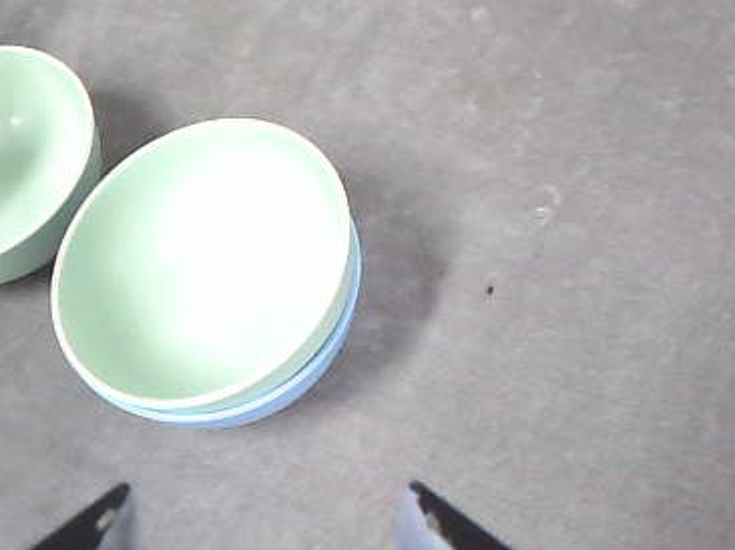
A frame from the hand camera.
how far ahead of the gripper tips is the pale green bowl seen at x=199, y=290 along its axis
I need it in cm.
29.6 cm
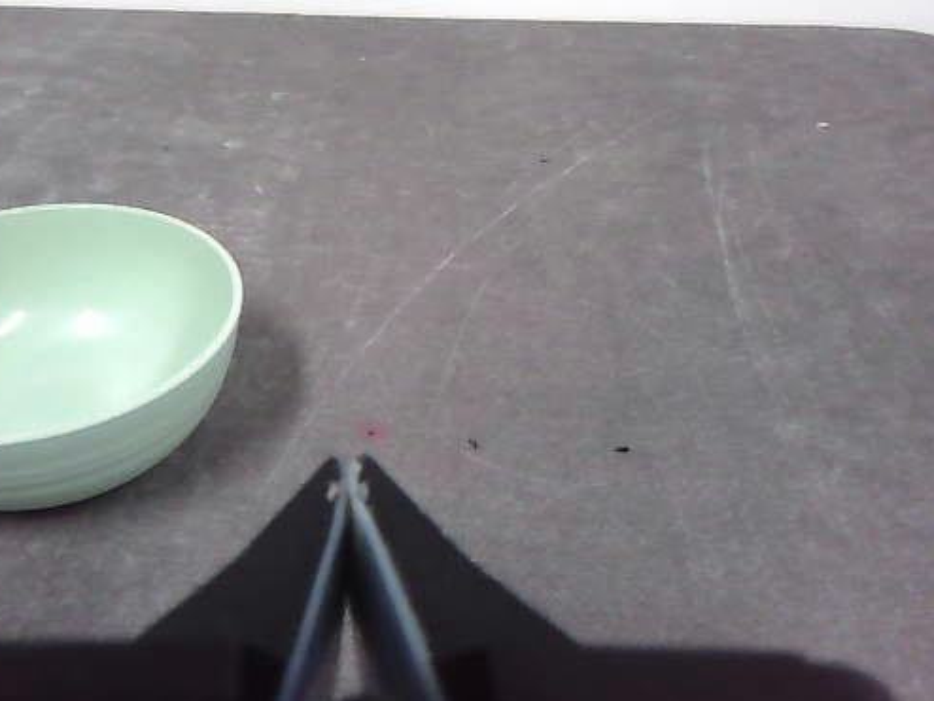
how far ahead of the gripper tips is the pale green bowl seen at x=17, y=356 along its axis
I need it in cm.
18.7 cm
